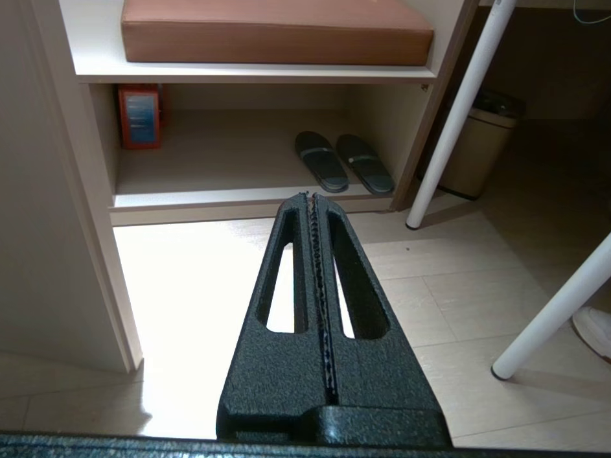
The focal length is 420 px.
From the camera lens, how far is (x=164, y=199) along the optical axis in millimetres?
1124

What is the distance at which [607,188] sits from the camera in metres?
1.544

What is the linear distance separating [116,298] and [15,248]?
166 millimetres

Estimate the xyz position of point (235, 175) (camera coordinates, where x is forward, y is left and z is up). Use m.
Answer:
(1.224, 0.212, 0.157)

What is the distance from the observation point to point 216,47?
88.2cm

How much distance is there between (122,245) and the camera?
3.395 ft

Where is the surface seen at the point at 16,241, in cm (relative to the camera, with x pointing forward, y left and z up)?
(55.8, 41.6, -1.8)

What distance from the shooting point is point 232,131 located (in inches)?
53.83

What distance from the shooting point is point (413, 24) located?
1.000 m

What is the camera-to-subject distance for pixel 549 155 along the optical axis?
5.464ft

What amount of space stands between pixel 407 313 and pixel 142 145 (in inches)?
35.62

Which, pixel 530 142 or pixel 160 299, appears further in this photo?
pixel 530 142

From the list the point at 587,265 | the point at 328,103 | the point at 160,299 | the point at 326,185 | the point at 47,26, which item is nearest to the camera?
the point at 47,26

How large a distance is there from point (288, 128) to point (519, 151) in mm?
906

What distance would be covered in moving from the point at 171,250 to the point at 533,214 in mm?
1130

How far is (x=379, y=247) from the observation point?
46.87 inches

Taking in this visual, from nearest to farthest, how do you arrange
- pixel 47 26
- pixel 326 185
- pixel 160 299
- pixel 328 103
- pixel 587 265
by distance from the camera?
pixel 47 26 → pixel 587 265 → pixel 160 299 → pixel 326 185 → pixel 328 103

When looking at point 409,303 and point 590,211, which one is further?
point 590,211

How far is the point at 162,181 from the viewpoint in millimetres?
1169

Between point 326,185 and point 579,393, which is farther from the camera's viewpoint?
point 326,185

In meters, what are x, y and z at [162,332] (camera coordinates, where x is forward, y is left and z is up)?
(0.899, 0.321, -0.232)

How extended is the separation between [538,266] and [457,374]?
0.473 meters

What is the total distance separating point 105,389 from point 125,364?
0.235 feet
